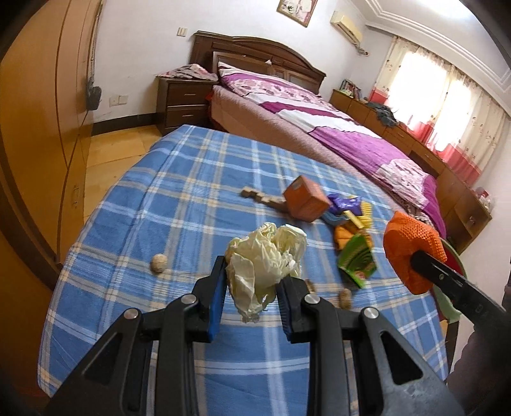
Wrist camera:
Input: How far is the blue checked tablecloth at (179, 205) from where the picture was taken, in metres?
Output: 0.242
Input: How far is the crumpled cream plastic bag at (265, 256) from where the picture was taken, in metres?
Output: 0.093
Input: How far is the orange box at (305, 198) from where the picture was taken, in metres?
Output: 0.254
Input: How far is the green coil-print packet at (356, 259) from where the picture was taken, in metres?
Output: 0.236
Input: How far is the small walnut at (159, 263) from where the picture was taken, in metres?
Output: 0.170
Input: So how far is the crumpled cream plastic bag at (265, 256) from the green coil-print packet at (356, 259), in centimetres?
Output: 20.2
